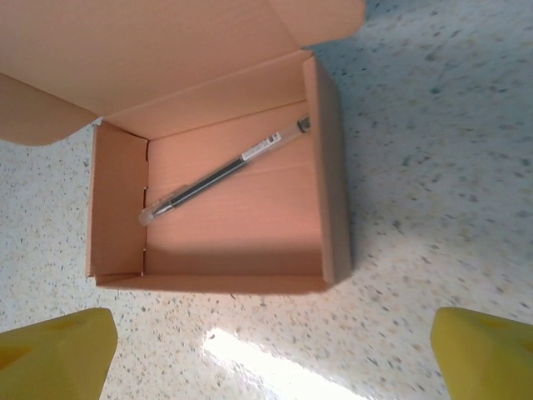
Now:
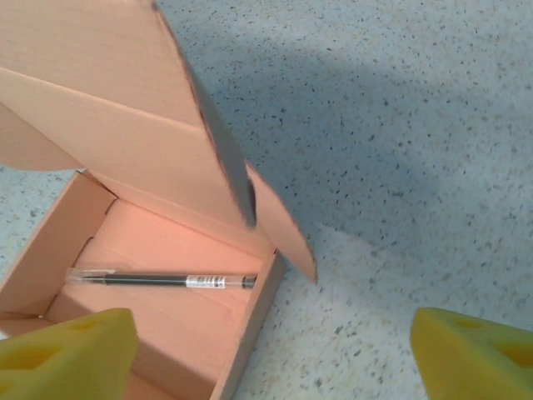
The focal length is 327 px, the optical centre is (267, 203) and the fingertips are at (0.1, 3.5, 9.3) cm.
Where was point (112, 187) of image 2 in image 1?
[135, 128]
